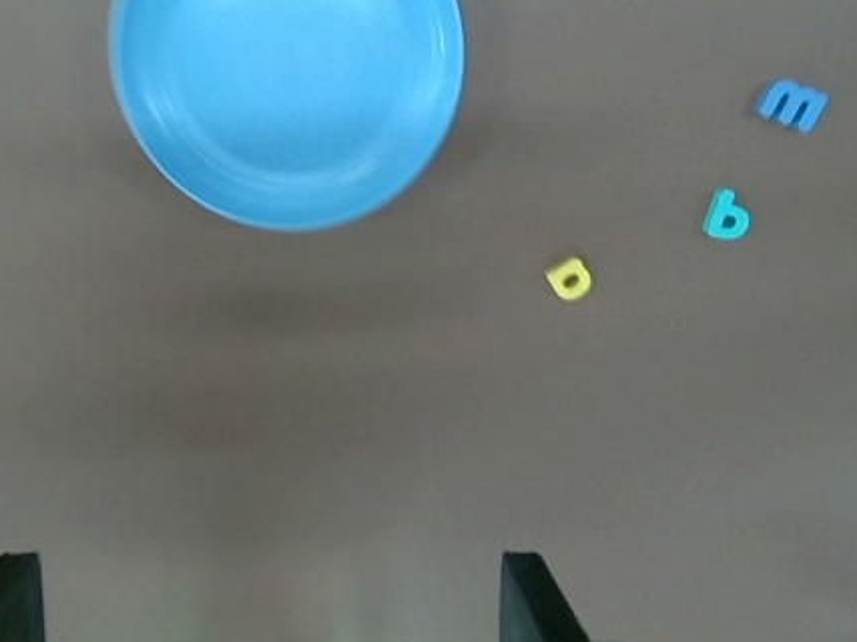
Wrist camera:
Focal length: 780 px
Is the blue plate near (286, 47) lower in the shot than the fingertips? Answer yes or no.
no
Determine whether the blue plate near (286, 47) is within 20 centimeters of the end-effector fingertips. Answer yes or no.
no
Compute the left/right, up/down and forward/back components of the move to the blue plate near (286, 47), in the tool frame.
1.2 centimeters left, 16.9 centimeters up and 30.3 centimeters forward
